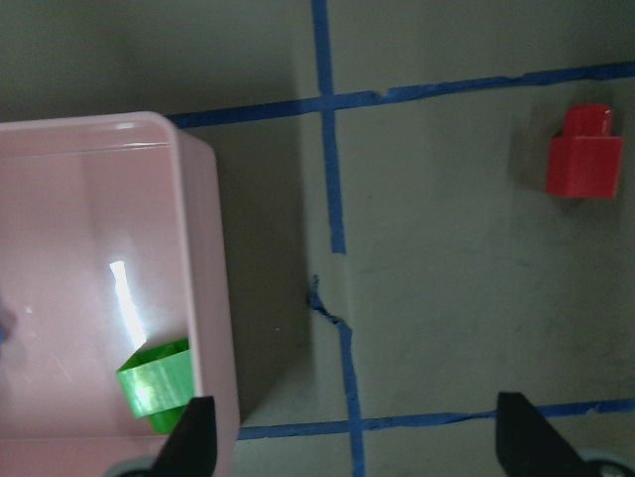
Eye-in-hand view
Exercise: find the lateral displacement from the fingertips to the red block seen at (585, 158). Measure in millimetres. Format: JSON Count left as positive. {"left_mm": -152}
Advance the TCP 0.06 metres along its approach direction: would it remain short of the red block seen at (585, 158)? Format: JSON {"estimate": true}
